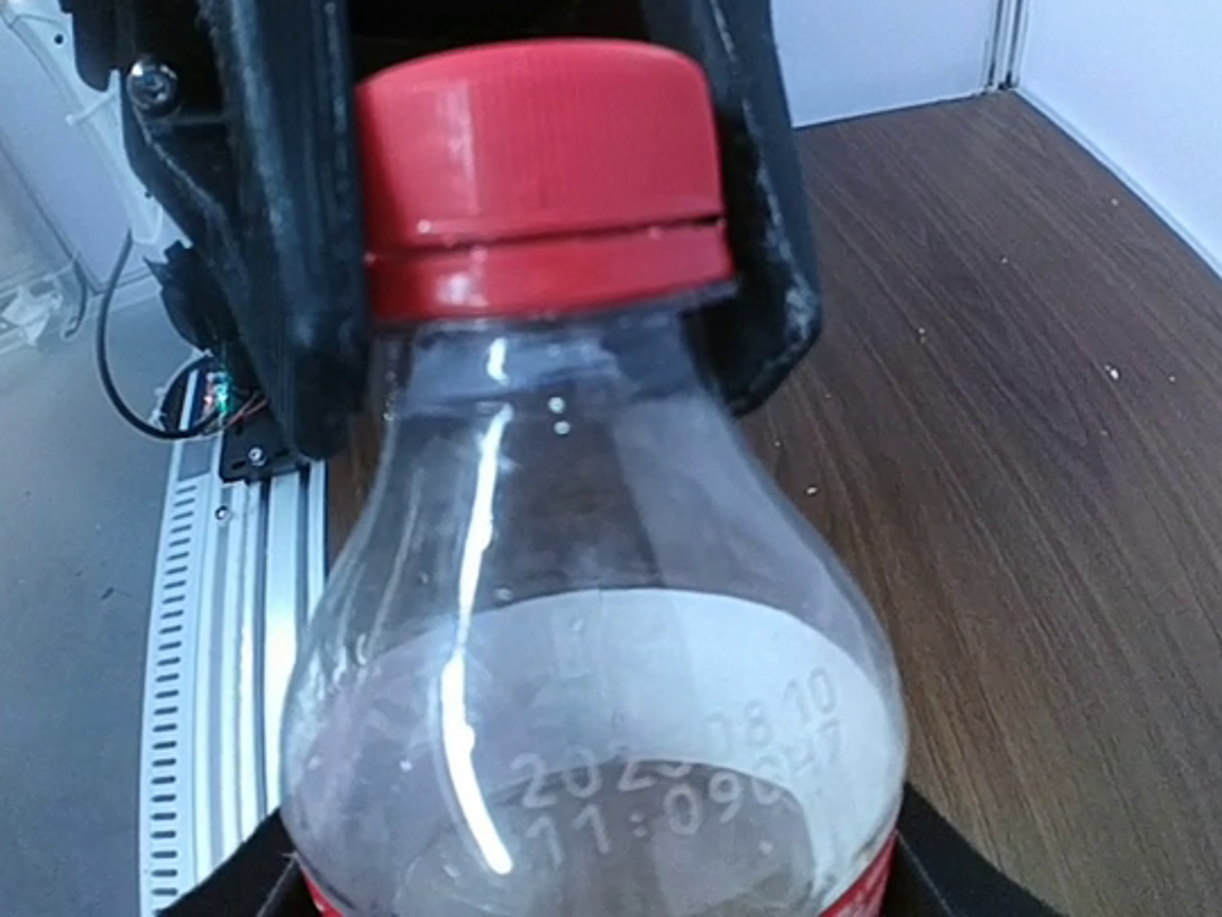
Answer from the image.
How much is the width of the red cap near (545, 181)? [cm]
Side to side, the width of the red cap near (545, 181) is about 1.8 centimeters.

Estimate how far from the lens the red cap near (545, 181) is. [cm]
The distance between the lens and the red cap near (545, 181) is 4.9 centimeters.

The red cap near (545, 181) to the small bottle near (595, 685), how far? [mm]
The small bottle near (595, 685) lies at a distance from the red cap near (545, 181) of about 36 millimeters.

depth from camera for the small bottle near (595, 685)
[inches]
The small bottle near (595, 685) appears at a camera distance of 2.1 inches.

